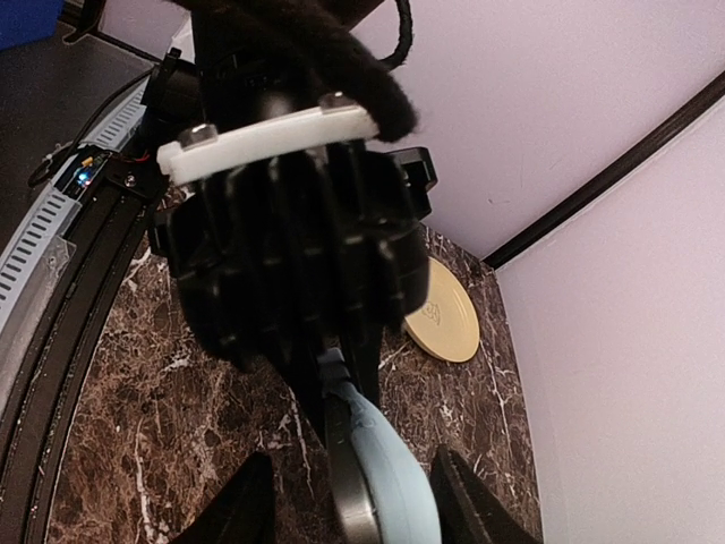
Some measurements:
Along the viewing direction, how far away is the spot at (638, 113)?
about 612 mm

Do you think the spot at (536, 507) or the spot at (16, 251) is closer to the camera?
the spot at (16, 251)

Which is closer to the camera if you compare the spot at (238, 425) and the spot at (649, 220)?
the spot at (238, 425)

Which is farther away in this picture, the spot at (605, 200) or the spot at (525, 464)?
the spot at (605, 200)

